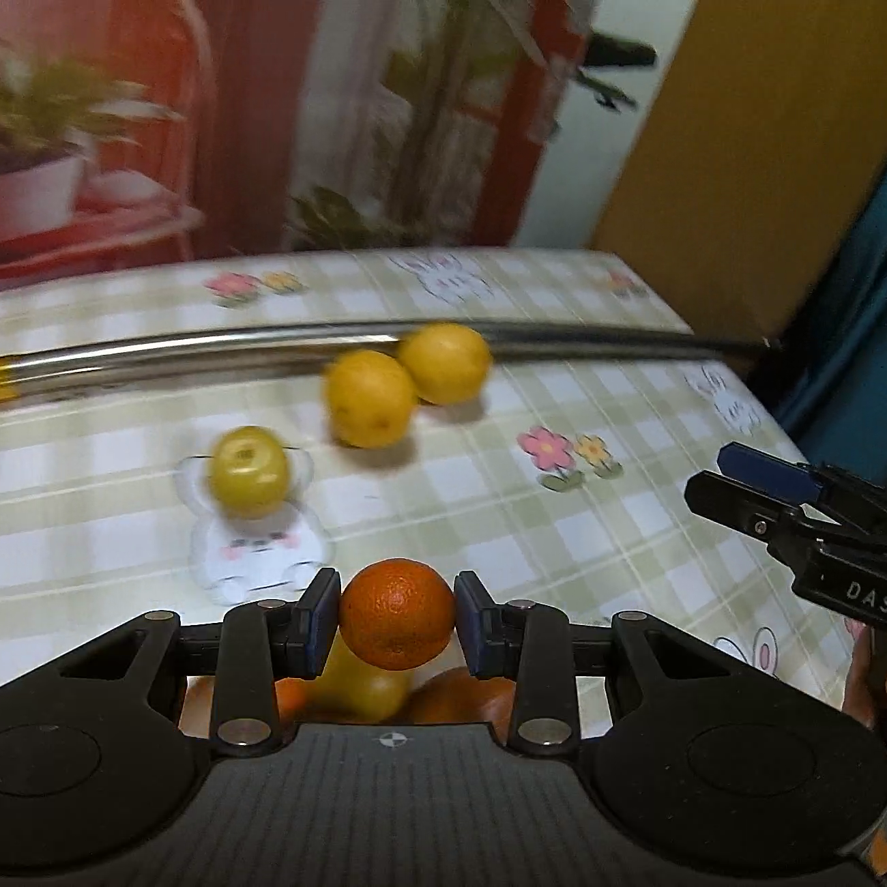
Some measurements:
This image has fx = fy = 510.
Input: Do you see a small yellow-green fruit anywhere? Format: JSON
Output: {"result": true}
